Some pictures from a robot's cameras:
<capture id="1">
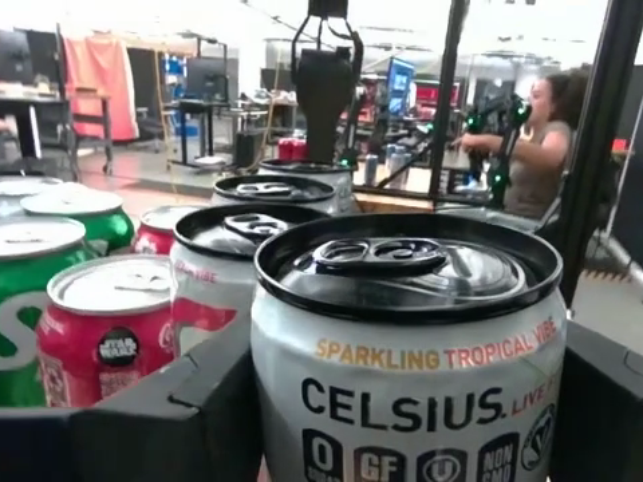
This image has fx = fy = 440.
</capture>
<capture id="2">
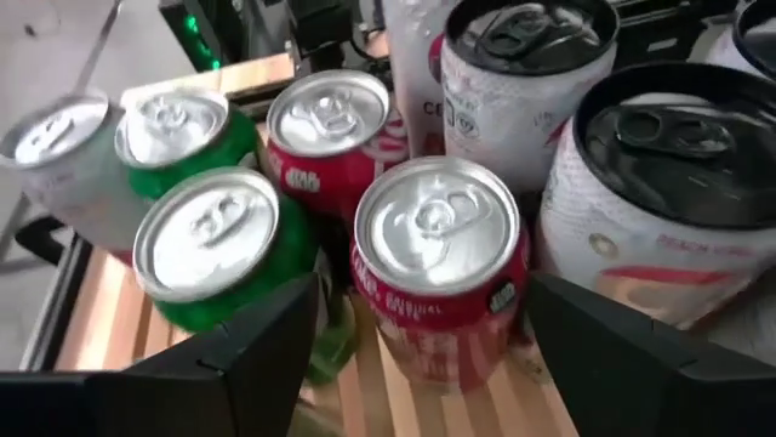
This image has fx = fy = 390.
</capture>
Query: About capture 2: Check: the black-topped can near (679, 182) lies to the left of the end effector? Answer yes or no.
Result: no
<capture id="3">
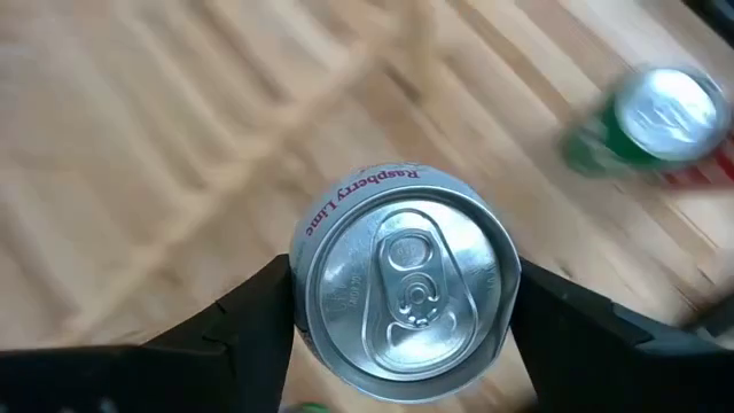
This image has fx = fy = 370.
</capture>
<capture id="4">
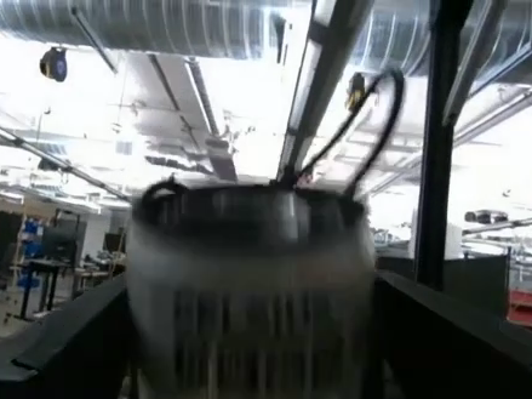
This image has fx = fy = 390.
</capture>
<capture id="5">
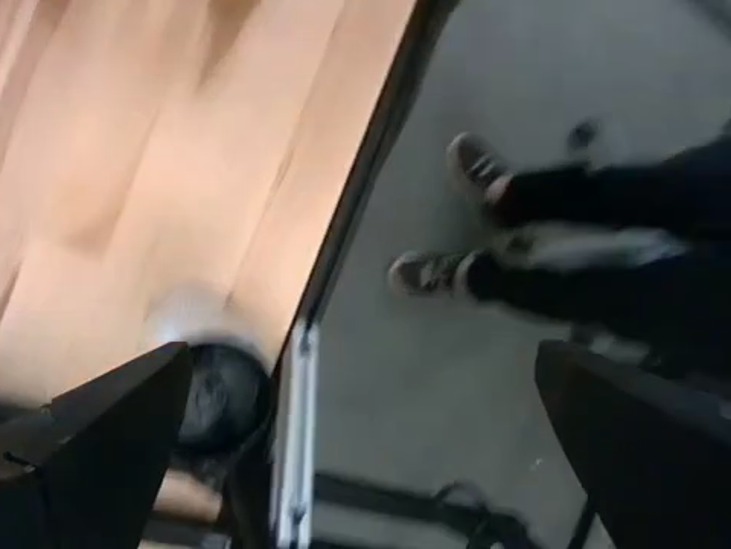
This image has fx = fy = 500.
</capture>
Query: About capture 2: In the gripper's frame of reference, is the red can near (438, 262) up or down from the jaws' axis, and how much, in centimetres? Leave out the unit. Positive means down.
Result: -0.6
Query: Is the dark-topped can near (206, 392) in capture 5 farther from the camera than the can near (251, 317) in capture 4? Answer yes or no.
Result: yes
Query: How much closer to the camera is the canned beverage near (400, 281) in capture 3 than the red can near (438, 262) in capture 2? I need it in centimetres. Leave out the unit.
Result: 2.4
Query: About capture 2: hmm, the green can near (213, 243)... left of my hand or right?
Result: left
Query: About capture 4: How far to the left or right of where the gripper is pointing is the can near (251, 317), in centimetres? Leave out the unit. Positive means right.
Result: -0.4
